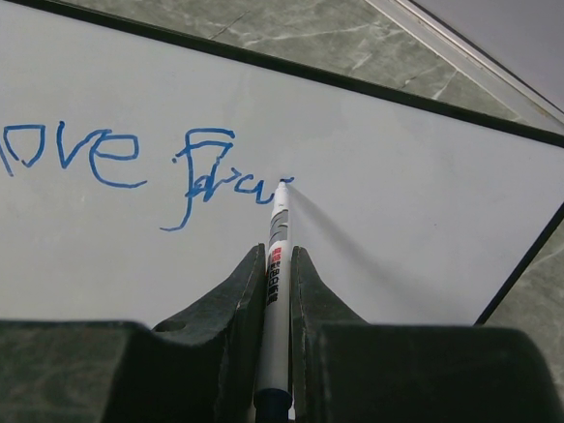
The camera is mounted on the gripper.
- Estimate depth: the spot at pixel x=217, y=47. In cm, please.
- about 17.7 centimeters
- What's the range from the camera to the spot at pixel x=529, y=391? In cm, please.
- about 3.0 centimeters
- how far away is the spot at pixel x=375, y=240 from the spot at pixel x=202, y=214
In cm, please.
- about 10.4 centimeters
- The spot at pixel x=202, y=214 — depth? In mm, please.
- about 224 millimeters
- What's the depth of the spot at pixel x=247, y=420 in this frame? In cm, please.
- about 9.0 centimeters
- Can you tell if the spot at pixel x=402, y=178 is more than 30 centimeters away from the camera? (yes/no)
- no
